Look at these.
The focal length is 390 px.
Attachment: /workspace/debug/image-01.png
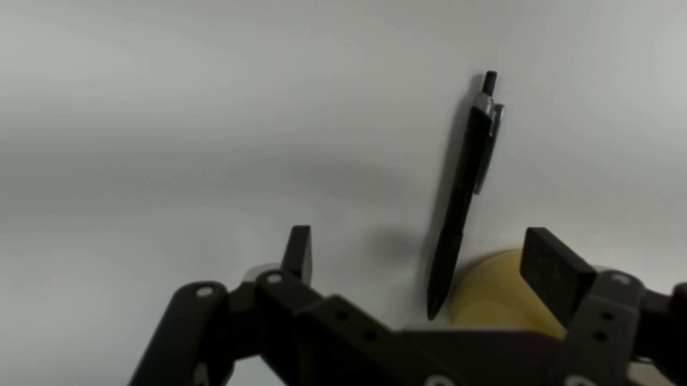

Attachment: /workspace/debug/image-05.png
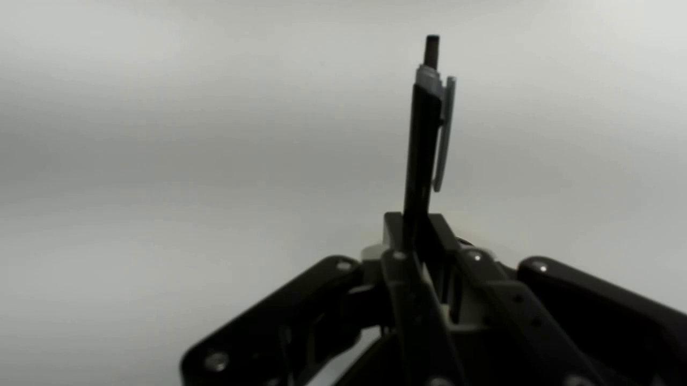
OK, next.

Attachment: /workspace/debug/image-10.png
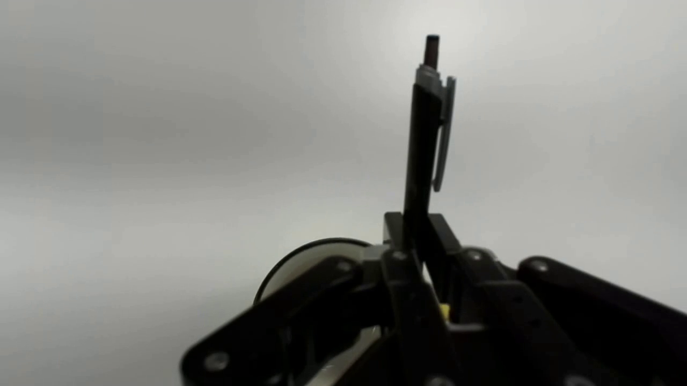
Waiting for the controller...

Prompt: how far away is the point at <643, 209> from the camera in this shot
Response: Roughly 14.4 inches.

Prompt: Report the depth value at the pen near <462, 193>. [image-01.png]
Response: Roughly 8.2 inches.

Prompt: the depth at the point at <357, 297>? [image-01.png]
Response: Roughly 9.6 inches.

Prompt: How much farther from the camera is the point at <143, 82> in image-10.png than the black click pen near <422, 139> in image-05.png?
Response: 5.8 inches.

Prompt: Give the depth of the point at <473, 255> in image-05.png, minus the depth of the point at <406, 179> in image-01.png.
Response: -3.3 inches.

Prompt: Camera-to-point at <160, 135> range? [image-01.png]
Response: Roughly 8.2 inches.

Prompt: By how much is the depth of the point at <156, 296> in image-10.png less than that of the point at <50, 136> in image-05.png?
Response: 4.5 inches.

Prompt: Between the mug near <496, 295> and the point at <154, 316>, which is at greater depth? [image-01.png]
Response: The point at <154, 316>.

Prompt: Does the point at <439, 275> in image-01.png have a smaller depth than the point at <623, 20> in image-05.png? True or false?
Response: True.

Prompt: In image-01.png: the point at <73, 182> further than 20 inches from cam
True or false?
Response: False.

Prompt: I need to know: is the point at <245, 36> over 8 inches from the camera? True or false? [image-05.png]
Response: True.

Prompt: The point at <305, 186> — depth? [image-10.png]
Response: Roughly 12.6 inches.

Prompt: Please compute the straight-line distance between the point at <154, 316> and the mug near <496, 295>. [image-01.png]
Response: Roughly 8.3 inches.

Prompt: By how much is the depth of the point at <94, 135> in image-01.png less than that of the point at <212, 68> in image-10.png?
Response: 4.7 inches.

